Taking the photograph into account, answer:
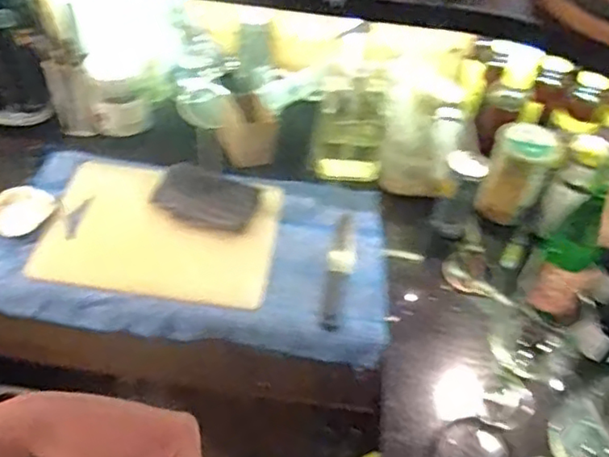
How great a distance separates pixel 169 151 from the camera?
110.0 centimetres

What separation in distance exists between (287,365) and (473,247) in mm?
371

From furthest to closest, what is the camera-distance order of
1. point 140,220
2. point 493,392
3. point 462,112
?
1. point 462,112
2. point 140,220
3. point 493,392

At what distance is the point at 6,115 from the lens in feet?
3.536

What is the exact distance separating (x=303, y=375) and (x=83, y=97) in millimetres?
603

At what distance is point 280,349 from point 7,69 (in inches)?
25.86

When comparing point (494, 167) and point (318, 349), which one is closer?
point (318, 349)

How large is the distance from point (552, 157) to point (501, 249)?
21.0 centimetres

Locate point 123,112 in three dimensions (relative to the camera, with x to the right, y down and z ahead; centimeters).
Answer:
(-30.0, -19.1, 102.0)

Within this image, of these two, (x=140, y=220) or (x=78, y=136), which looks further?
(x=78, y=136)

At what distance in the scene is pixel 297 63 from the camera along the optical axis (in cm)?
119.8

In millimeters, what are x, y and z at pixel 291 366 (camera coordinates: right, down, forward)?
(-22, 239, 1064)

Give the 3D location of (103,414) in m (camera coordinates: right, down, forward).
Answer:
(-0.124, 0.115, 0.380)

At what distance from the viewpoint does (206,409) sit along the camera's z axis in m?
1.053

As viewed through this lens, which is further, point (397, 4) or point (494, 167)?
point (494, 167)

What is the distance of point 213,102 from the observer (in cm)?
111.7

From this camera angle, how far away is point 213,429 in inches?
41.71

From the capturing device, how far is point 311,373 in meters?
1.066

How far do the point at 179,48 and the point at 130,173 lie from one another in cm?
28.3

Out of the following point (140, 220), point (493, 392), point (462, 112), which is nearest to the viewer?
point (493, 392)

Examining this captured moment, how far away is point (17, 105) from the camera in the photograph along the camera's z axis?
1.071 m

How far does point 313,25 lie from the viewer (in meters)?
1.136

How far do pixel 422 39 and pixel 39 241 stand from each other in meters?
0.722
